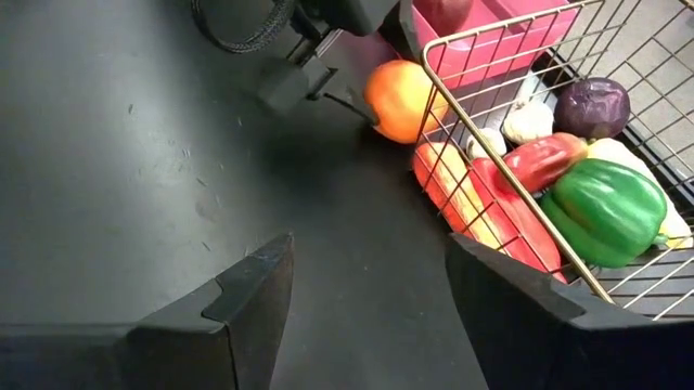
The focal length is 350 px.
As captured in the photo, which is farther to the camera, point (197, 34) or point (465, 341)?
point (197, 34)

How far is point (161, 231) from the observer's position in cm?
27.4

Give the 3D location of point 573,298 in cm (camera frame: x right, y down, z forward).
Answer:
(4.3, 2.0, 6.7)

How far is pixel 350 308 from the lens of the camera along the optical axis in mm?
268

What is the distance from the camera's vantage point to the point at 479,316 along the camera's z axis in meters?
0.087

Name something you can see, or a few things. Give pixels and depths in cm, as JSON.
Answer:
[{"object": "green pepper", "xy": [606, 211], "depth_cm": 26.3}, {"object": "purple onion", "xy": [591, 107], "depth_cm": 34.1}]

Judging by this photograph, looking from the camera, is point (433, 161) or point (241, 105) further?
point (241, 105)

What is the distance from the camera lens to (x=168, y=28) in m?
0.375

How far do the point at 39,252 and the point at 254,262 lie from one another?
0.861ft

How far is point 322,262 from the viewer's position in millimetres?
281

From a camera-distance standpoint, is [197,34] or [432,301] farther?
[197,34]

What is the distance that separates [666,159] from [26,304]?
56.4cm

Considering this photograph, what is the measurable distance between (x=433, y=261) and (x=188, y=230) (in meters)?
0.199

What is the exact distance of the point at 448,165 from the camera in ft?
0.988

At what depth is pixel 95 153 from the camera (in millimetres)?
296

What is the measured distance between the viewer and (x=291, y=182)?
1.017ft

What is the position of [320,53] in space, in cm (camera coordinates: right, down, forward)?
(-1.8, -10.3, 26.2)

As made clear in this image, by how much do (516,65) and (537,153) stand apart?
148 mm
